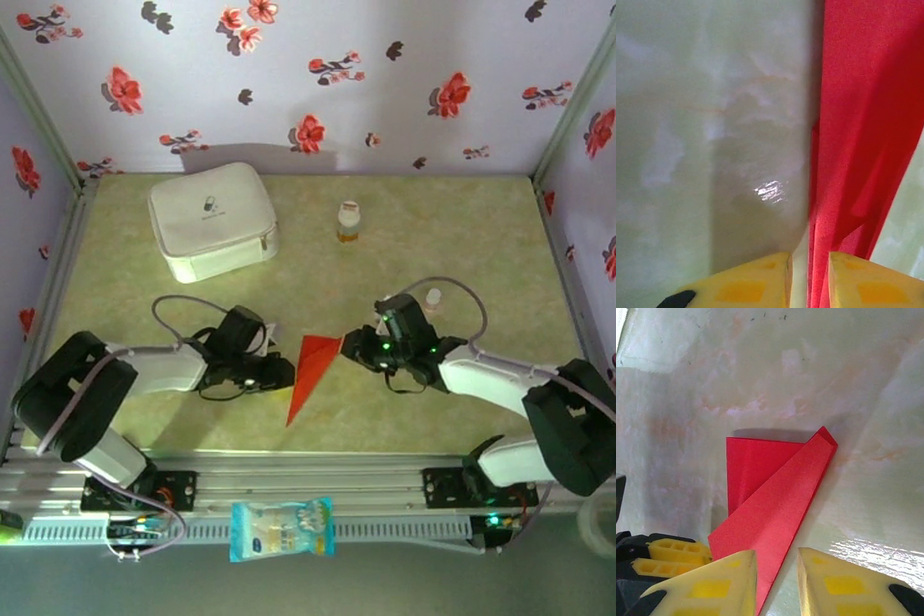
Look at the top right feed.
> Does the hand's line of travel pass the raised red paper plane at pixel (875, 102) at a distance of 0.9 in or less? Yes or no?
No
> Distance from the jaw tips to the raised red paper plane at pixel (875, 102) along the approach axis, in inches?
Looks like 1.5 in.
